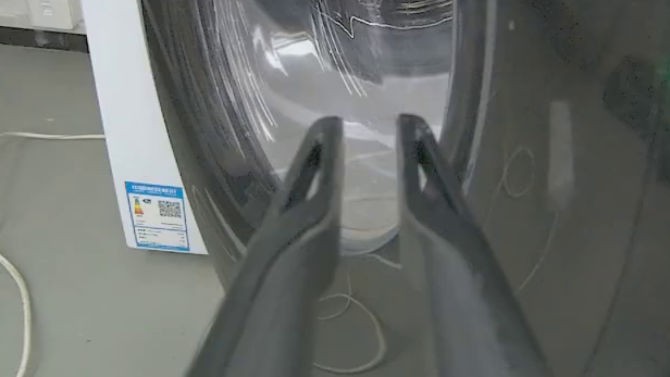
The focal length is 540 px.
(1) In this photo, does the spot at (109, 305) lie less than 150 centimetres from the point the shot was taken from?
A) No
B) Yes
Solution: B)
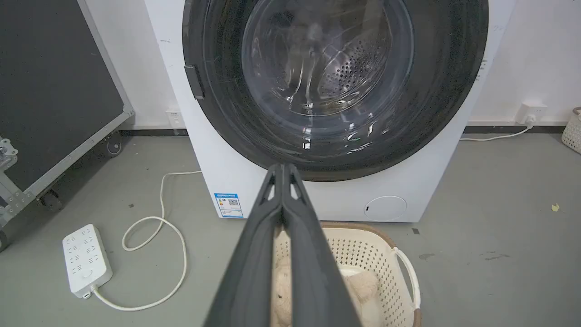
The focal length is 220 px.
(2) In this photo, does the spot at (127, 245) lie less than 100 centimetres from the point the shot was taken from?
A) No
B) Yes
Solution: B)
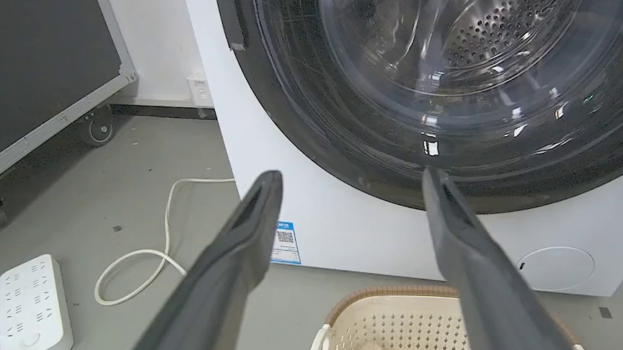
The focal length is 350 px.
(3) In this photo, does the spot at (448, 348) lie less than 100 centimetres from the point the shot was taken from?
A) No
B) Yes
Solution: B)
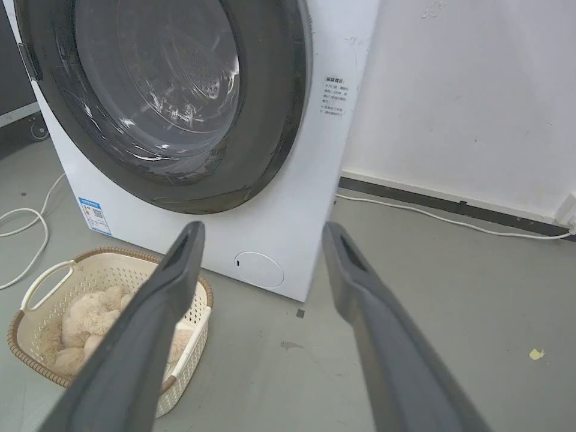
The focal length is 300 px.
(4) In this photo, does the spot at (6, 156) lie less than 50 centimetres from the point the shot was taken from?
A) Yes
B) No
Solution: B)
